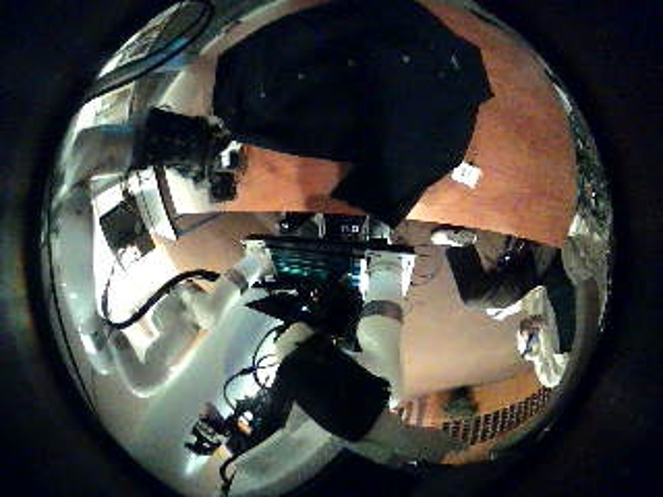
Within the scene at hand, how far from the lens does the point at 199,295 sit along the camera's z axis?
366mm

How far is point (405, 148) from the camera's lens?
217mm

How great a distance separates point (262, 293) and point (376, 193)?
0.555 m

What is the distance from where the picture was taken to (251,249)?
56.8 cm

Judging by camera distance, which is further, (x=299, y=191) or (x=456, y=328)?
(x=456, y=328)

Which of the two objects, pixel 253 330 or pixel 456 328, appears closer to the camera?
pixel 253 330

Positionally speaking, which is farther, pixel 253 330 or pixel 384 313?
pixel 253 330

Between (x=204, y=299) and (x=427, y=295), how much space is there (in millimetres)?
1587

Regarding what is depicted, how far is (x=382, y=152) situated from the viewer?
9.26 inches

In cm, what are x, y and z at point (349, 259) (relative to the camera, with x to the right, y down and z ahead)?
(6.7, 4.4, 44.4)

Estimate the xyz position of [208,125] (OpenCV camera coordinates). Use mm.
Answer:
(-212, -216, 191)

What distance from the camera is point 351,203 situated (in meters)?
0.304

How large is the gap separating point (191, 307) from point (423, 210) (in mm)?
635

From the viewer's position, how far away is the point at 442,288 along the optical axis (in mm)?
1155

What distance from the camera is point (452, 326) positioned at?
1284mm

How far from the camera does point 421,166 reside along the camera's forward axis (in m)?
0.222

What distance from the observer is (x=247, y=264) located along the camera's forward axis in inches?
19.82

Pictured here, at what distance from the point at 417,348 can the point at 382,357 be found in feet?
7.258

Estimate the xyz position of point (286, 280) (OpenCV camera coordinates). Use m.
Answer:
(-0.153, 0.142, 0.596)

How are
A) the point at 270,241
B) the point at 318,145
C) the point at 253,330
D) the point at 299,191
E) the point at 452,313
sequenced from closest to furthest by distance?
the point at 318,145, the point at 299,191, the point at 270,241, the point at 253,330, the point at 452,313

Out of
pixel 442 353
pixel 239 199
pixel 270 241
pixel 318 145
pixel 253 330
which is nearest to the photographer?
pixel 318 145

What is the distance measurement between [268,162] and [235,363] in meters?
0.843

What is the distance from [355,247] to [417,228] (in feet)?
2.905
